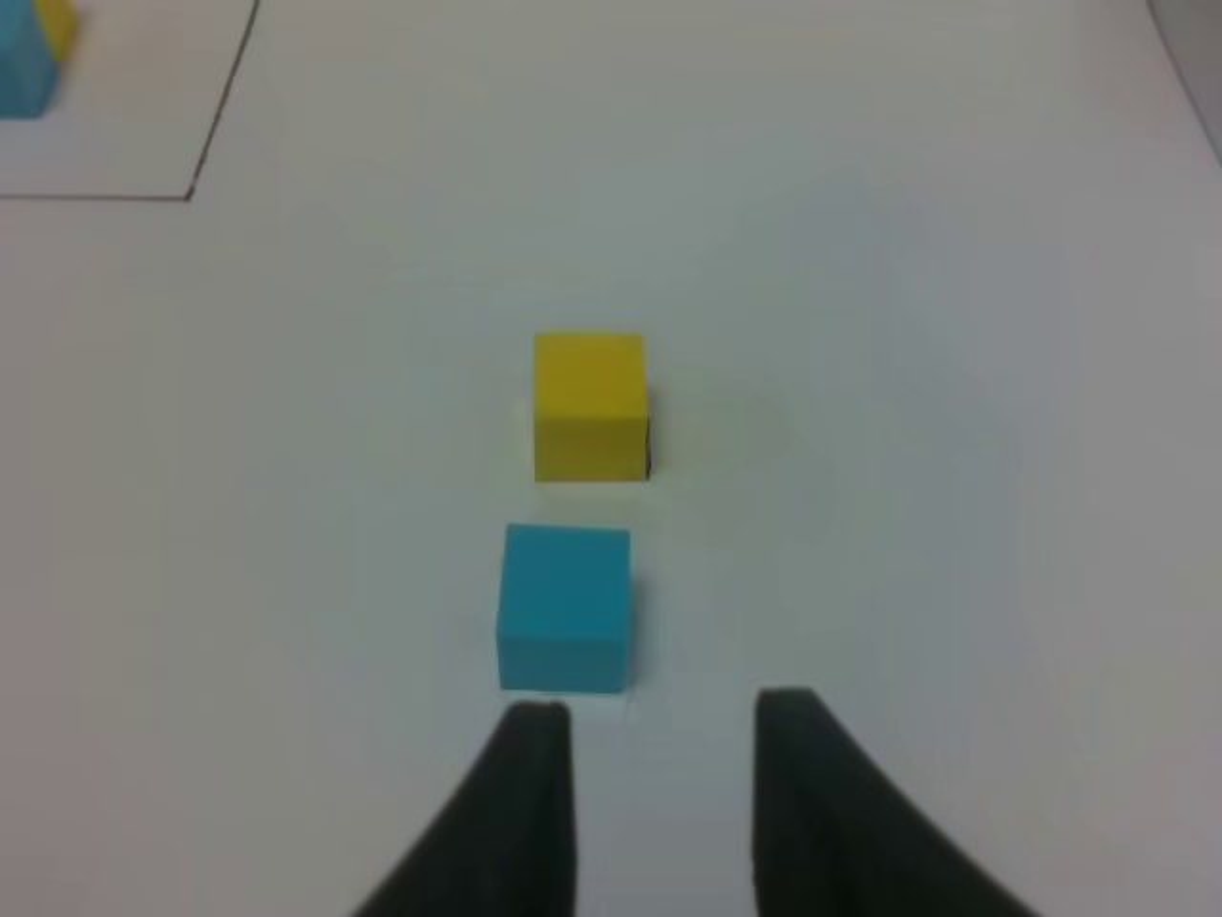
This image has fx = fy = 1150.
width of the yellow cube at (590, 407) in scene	4.1 cm
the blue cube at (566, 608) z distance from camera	36.0 cm
